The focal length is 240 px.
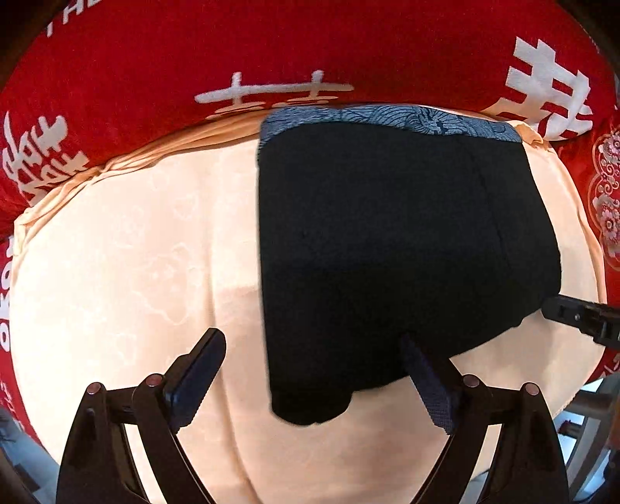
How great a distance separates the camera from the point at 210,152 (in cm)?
23.5

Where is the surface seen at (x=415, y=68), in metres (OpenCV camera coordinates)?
(0.107, -0.196, 0.165)

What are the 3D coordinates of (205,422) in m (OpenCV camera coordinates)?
(-0.090, 0.136, 0.162)

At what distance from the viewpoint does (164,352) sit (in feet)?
0.59

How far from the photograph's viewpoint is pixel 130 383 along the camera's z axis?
0.17m

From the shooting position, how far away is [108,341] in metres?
0.18

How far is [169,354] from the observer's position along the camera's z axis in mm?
179

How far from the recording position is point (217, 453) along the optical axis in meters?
0.15

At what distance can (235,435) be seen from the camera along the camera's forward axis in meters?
0.16

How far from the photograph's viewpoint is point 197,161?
0.763 feet

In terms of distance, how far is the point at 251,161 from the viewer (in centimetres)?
23.3
